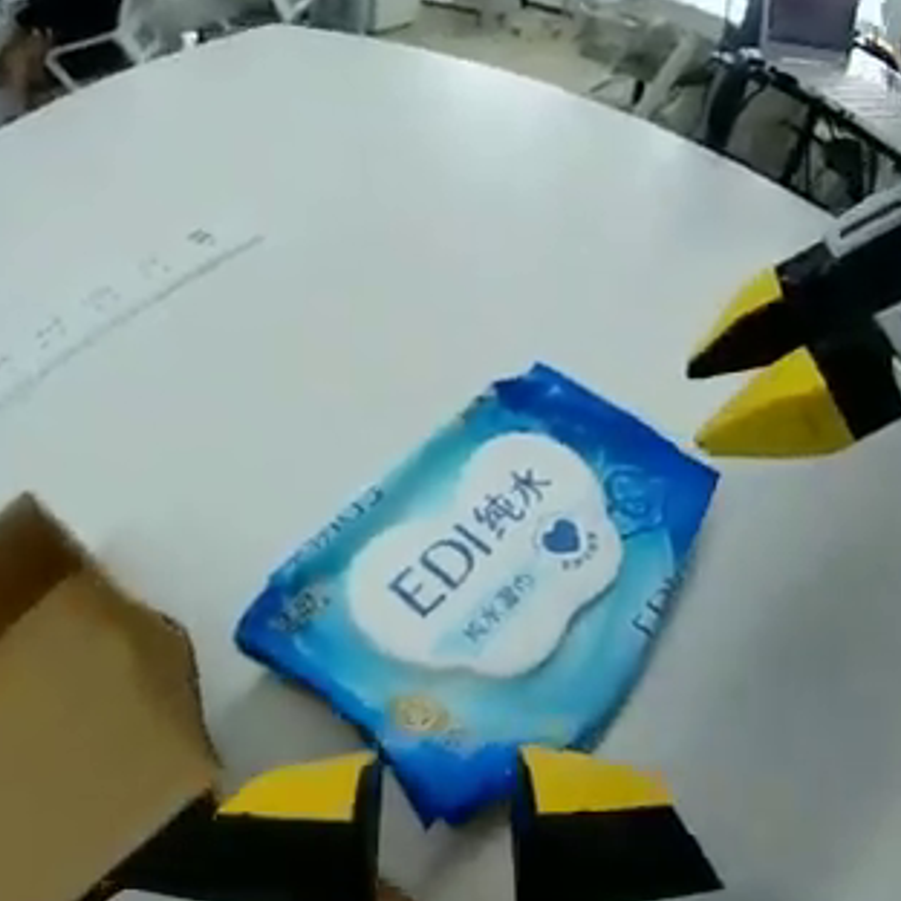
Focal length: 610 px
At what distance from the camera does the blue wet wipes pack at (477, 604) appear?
8 in
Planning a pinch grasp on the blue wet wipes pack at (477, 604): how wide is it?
5 in
